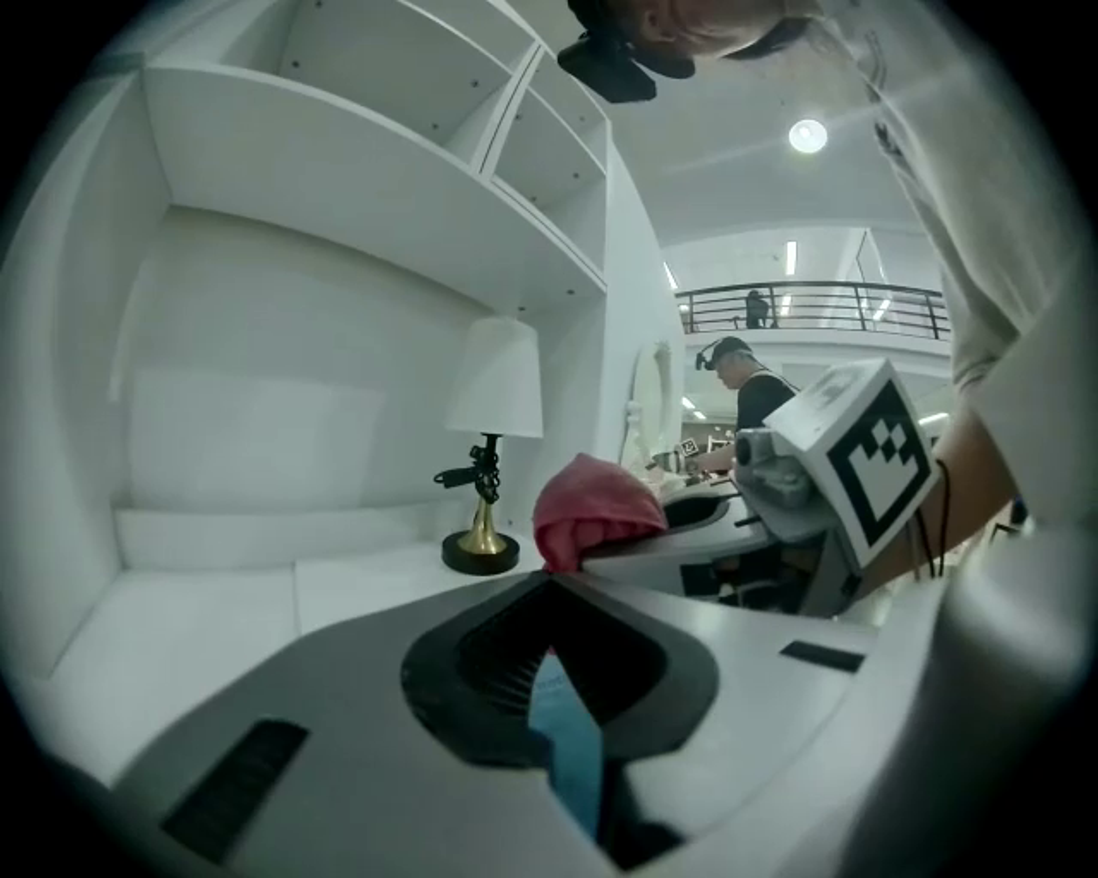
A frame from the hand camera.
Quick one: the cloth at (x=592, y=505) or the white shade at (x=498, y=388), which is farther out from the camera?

the white shade

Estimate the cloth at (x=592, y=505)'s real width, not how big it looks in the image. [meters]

~0.067 m

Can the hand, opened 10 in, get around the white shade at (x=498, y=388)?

yes

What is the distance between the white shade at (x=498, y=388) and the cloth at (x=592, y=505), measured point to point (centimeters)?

~25.2 cm

